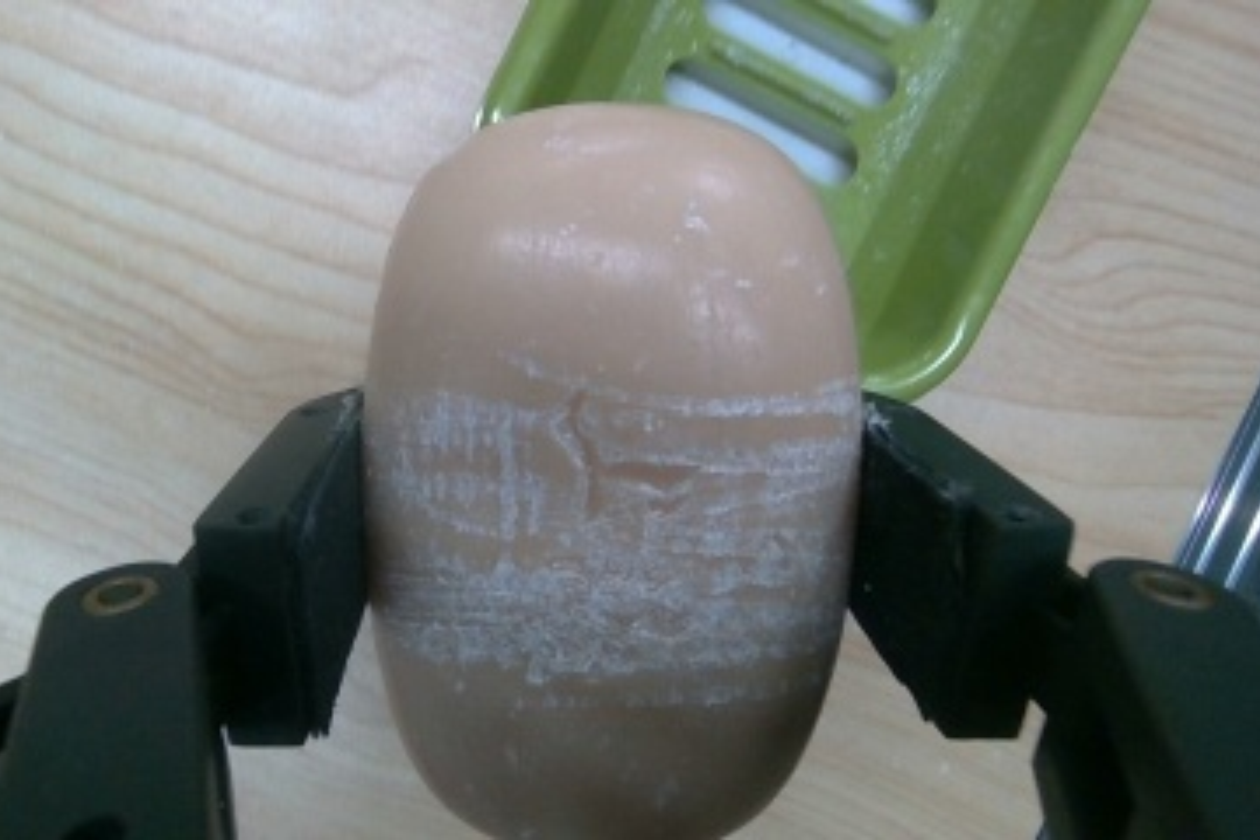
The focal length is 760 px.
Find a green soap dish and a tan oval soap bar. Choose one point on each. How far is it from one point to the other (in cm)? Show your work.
Green soap dish: at (918, 96), depth ~ 15.0 cm
Tan oval soap bar: at (614, 390), depth ~ 6.7 cm
Offset in the image plane ~ 9.2 cm
Depth offset = 15.0 - 6.7 = 8.3 cm
Straight-line distance = sqrt(offset in the image plane**2 + depth offset**2) = sqrt(9.2**2 + 8.3**2) = 12.4 cm
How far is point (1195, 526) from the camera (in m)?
0.17
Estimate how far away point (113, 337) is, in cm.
16.0
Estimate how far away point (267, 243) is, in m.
0.16
